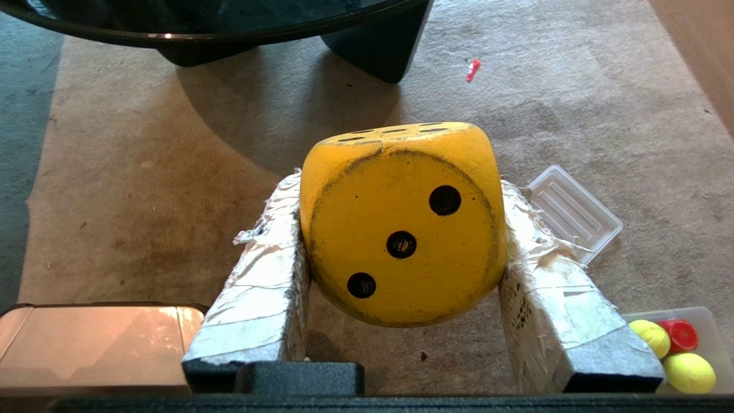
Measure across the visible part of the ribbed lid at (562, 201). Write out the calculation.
Actual size ≈ 18.9 cm
Endpoints: (537, 176), (605, 246)
Size in pixels = √((605 − 537)² + (246 − 176)²) = 98 px
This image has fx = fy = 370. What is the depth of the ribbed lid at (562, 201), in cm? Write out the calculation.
Distance from the camera = focal length × actual size / size in pixels = 370 × 18.9 / 98 = 71.4 cm
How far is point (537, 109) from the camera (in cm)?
84.9
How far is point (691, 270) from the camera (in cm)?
68.4
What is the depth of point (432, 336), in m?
0.700
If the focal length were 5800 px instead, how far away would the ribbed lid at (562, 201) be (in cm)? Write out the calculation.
Distance from the camera = focal length × actual size / size in pixels = 5800 × 18.9 / 98 = 1118.6 cm
